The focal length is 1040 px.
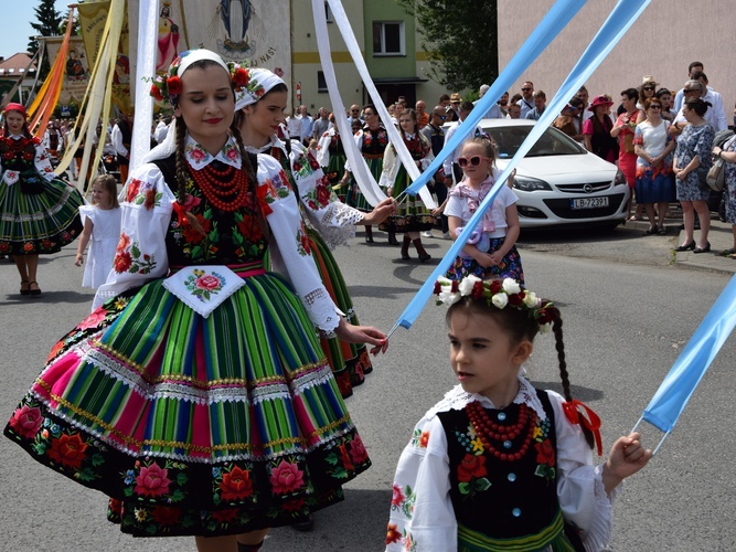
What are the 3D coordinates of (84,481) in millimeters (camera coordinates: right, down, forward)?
(-925, 671, 3405)

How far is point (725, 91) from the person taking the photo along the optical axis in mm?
17534

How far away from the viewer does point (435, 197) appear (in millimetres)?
16464

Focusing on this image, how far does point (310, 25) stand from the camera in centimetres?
4776

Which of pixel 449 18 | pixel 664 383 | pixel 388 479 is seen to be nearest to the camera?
pixel 664 383

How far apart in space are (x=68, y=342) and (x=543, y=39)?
187 centimetres

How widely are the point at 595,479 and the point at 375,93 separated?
3.30 m

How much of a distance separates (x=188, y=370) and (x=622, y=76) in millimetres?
18588

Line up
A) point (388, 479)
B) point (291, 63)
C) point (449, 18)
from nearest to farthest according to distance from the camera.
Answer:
point (388, 479), point (291, 63), point (449, 18)

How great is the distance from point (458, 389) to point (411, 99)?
48.7 m

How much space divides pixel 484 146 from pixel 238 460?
3499mm

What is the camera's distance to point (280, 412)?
11.4ft

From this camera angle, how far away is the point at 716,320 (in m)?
2.42

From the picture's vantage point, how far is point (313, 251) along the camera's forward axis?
16.6ft

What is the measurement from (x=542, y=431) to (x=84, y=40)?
10436 millimetres

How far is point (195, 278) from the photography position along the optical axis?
3.60m

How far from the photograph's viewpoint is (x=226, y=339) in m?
3.52

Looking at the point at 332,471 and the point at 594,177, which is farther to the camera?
the point at 594,177

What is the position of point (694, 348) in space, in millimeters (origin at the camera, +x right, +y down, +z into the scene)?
(764, 169, 2436)

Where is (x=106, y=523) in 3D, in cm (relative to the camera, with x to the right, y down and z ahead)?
(-117, 111, 468)

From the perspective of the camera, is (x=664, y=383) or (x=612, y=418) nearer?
(x=664, y=383)

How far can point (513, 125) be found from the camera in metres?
15.9
